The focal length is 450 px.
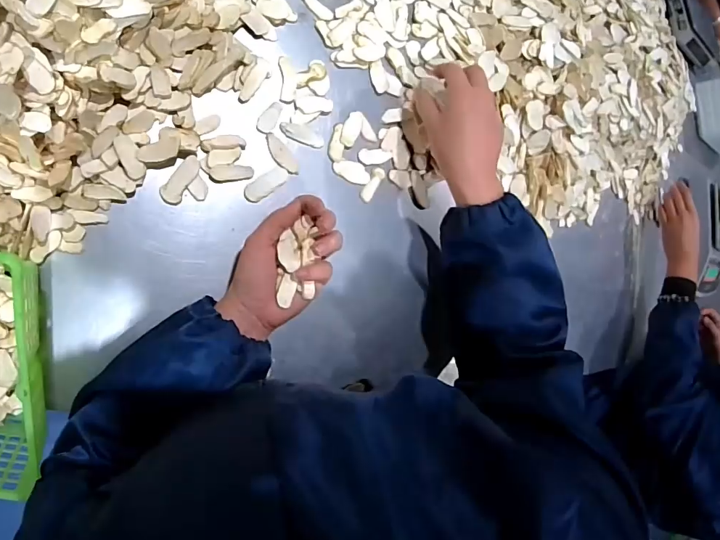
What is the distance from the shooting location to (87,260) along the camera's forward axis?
1.160 feet

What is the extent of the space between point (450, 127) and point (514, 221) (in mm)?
102

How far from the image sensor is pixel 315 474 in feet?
0.771

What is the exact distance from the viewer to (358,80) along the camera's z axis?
1.468 ft

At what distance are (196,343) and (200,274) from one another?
77 mm

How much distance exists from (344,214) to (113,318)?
24.9cm

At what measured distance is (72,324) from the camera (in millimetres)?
352

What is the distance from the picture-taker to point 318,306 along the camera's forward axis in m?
0.442

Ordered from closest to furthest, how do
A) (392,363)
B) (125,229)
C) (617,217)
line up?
(125,229), (392,363), (617,217)

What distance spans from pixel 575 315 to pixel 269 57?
1.775ft

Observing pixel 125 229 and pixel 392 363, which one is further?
pixel 392 363

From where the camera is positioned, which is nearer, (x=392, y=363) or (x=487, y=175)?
(x=487, y=175)

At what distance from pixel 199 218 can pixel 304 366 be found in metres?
0.180

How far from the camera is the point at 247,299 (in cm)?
37.4

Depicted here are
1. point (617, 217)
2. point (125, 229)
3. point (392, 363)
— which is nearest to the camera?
point (125, 229)

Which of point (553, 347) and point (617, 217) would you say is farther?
point (617, 217)

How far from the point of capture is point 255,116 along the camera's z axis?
406 mm

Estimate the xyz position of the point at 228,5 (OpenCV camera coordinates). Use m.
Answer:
(-0.117, -0.262, 0.372)

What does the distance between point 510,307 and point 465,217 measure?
0.090 meters

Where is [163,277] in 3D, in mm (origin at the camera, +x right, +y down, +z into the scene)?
(-178, 8, 380)

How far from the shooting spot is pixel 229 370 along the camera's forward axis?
13.89 inches

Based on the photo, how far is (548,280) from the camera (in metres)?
0.399

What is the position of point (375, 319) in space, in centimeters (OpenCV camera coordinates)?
(1.7, 5.2, 47.3)
